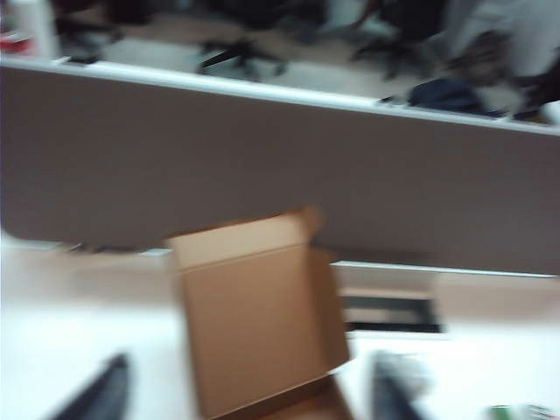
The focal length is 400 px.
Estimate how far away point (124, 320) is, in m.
0.64
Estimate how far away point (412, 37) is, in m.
3.17
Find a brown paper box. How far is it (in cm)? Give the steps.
Location: (259, 297)
Opposite edges: (189, 339), (340, 310)
Apparent size = √((340 - 189)² + (339 - 310)²) = 154 px
Real size ≈ 20.5 cm
Depth = focal length × real size / apparent size = 400 × 20.5 / 154 = 53.2 cm
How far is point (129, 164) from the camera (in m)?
0.58
